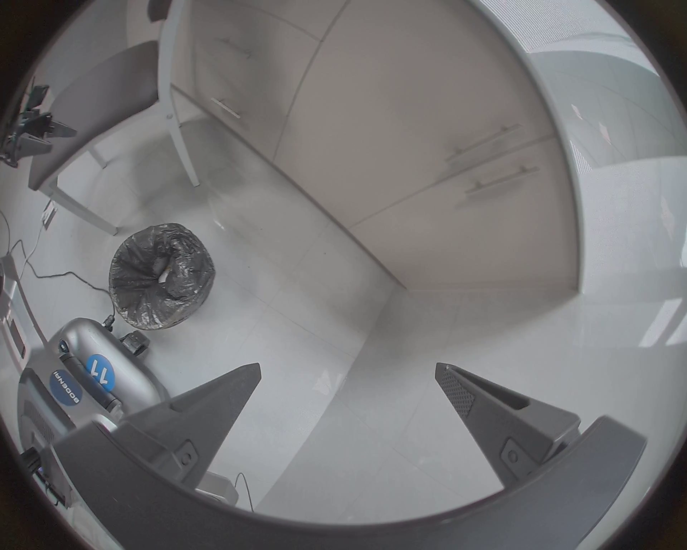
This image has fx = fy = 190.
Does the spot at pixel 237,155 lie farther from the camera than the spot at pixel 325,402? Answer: No
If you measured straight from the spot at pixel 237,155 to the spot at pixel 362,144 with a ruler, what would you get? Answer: Approx. 0.580 meters
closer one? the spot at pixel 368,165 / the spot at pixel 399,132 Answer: The spot at pixel 399,132
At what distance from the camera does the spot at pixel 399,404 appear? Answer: Approx. 0.529 meters
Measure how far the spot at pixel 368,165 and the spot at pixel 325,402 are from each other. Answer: Approx. 0.923 meters
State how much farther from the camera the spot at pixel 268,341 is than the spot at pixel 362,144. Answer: Approx. 0.273 meters
